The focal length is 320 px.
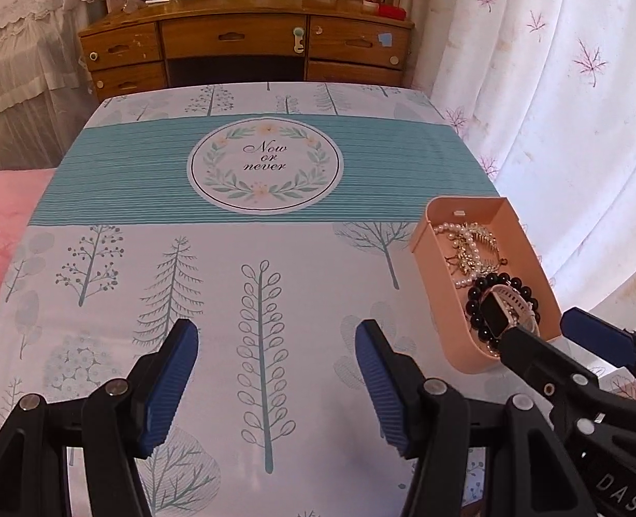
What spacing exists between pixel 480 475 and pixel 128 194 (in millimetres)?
488

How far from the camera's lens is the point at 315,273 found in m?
0.309

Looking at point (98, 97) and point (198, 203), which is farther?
point (98, 97)

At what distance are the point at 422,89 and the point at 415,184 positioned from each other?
24.55 inches

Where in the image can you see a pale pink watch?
(506, 311)

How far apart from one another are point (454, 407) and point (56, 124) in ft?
4.733

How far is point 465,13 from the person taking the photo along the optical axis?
0.528m

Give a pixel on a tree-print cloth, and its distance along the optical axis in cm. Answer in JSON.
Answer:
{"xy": [203, 284], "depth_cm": 28.7}

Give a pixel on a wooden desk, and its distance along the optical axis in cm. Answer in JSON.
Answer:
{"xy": [245, 46], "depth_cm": 86.2}

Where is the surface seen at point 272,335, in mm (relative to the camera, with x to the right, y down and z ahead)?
(-38, 67, 268)

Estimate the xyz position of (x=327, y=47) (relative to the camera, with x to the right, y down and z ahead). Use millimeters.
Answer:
(50, -689, 882)

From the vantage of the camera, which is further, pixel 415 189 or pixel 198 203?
pixel 415 189

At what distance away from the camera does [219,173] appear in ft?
1.237

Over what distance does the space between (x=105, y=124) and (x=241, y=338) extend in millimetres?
463

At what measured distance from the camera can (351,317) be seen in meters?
0.286

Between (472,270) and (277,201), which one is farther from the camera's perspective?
(277,201)

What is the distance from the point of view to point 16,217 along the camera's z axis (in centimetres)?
43.5

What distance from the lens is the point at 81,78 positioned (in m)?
0.861

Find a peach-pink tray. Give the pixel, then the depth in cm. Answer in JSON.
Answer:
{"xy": [434, 243], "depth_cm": 28.8}

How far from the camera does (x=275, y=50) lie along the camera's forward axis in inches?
34.75

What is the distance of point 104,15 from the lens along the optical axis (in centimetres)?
82.3
